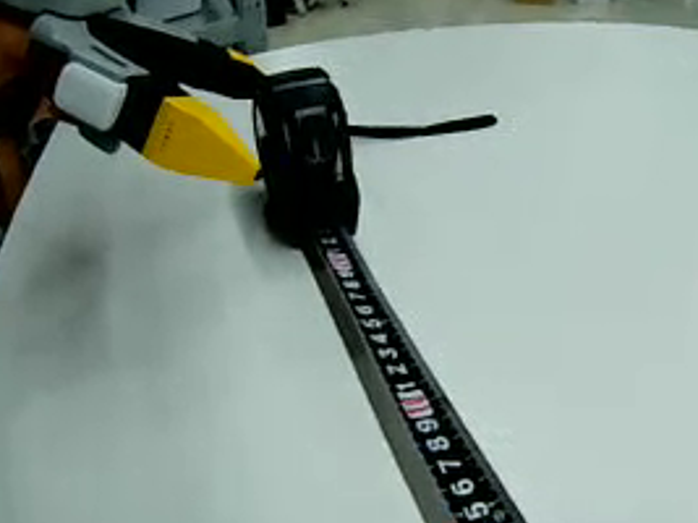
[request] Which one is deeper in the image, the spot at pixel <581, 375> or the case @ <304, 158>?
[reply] the case @ <304, 158>
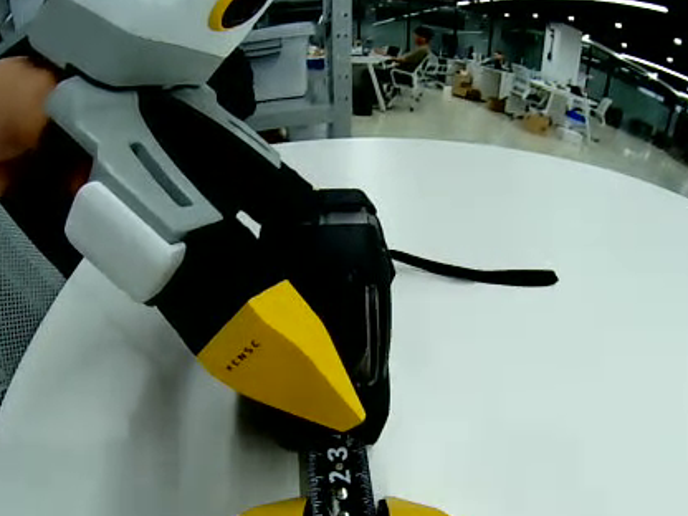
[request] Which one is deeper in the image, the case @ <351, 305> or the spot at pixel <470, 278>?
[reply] the spot at pixel <470, 278>
